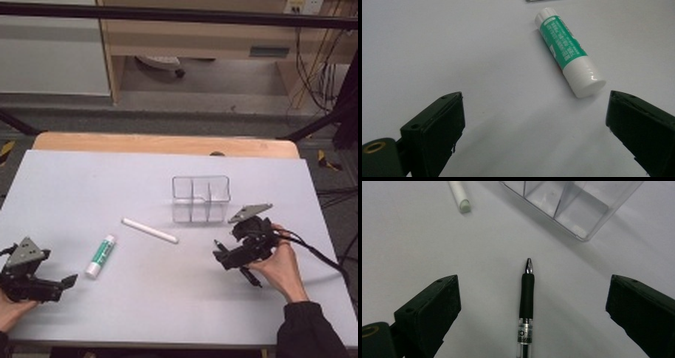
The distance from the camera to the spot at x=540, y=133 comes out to 12.3 centimeters.
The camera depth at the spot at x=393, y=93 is 13.6 centimeters.
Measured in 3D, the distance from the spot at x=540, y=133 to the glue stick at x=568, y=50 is 7.3 centimeters.
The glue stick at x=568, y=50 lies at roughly 13.6 centimeters from the camera.
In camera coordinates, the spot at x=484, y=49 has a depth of 16.6 centimeters.
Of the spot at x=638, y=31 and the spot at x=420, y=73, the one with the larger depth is the spot at x=638, y=31.
